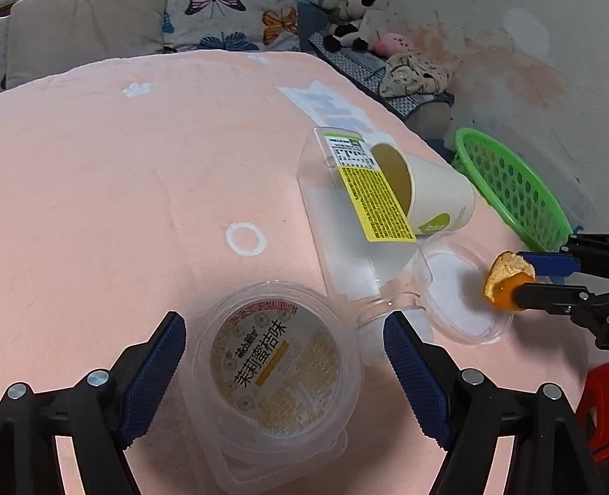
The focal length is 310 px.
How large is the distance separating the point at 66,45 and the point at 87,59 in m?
0.102

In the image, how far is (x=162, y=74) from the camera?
1.124 ft

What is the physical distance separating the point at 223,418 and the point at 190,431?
0.091ft

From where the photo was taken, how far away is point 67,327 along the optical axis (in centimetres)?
13.2

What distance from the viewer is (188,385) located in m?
0.134

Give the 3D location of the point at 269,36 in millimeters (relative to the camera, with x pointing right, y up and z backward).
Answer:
(-121, 797, -975)

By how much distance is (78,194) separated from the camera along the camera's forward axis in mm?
190

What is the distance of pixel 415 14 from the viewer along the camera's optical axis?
0.980m

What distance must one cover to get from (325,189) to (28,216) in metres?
0.245

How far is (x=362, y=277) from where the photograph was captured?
207mm

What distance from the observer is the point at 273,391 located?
0.359 feet

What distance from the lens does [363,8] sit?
1015 millimetres

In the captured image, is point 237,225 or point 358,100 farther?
point 358,100

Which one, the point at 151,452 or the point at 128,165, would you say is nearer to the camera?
the point at 151,452

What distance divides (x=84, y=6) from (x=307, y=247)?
1.081 metres

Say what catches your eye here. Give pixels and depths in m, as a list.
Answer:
- peel (505, 282): 0.174 m
- pink tablecloth (82, 220): 0.177 m
- yellow printed lid (283, 376): 0.108 m

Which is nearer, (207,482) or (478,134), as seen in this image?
(207,482)

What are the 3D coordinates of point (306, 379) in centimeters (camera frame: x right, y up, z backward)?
(0.1, -4.8, -10.7)
